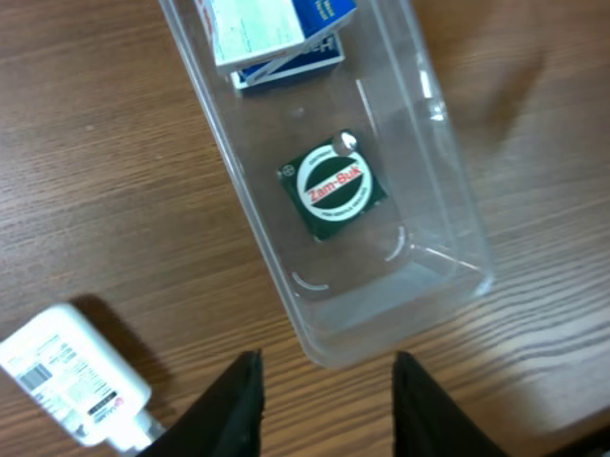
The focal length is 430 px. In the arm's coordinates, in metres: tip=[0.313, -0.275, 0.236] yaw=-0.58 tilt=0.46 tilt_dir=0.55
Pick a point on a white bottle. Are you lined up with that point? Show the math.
White bottle: at (58, 358)
Where the gripper would land: (263, 252)
Error right in the picture ≈ -0.137 m
Error up in the picture ≈ -0.066 m
Picture right, in the arm's axes = (cos(yaw), sin(yaw)) = (cos(-0.58), sin(-0.58)) = (0.836, -0.548)
Picture up, in the arm's axes = (-sin(yaw), cos(yaw)) = (0.548, 0.836)
Move = error right × picture right + error up × picture up = -0.137 × (0.836, -0.548) + (-0.066) × (0.548, 0.836) = (-0.151, 0.020) m
Target = tip + move = (0.313, -0.275) + (-0.151, 0.020) = (0.162, -0.255) m
Distance to move = √((-0.151)² + 0.020²) = 0.152 m
Lined up (within 0.02 m)? 0.152 ≥ 0.02, so no
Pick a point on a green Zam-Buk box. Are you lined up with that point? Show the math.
Green Zam-Buk box: at (327, 181)
Where the gripper would land: (263, 252)
Error right in the picture ≈ 0.042 m
Error up in the picture ≈ 0.055 m
Picture right, in the arm's axes = (cos(yaw), sin(yaw)) = (cos(-0.58), sin(-0.58)) = (0.836, -0.548)
Picture up, in the arm's axes = (-sin(yaw), cos(yaw)) = (0.548, 0.836)
Move = error right × picture right + error up × picture up = 0.042 × (0.836, -0.548) + 0.055 × (0.548, 0.836) = (0.065, 0.023) m
Target = tip + move = (0.313, -0.275) + (0.065, 0.023) = (0.378, -0.252) m
Distance to move = √(0.065² + 0.023²) = 0.069 m
Lined up (within 0.02 m)? 0.069 ≥ 0.02, so no
